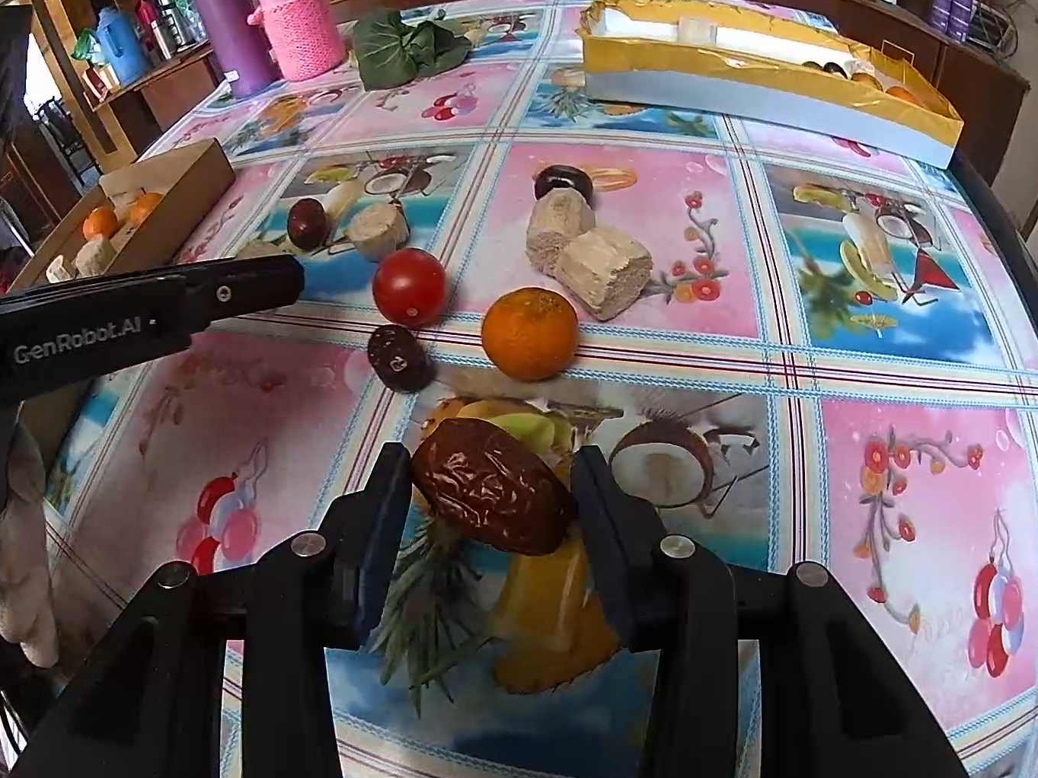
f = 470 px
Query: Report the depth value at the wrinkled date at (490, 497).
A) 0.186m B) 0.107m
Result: B)
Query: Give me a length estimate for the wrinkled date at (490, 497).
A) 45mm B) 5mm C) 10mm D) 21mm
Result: A)
